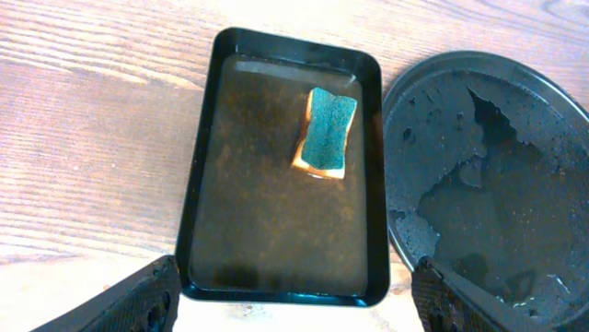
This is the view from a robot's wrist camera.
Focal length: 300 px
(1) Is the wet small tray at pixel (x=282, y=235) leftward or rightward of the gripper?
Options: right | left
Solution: left
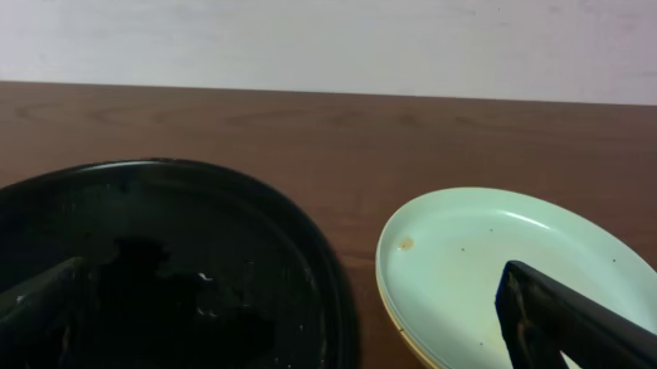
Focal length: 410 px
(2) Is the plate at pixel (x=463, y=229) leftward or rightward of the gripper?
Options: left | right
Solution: right
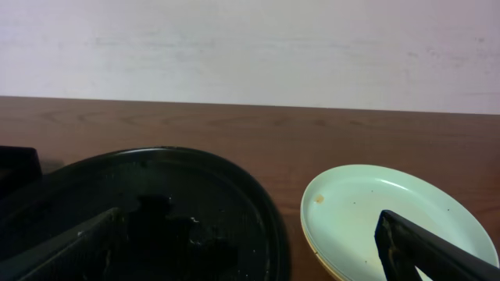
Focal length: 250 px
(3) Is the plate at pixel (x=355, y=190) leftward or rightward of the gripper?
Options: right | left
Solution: right
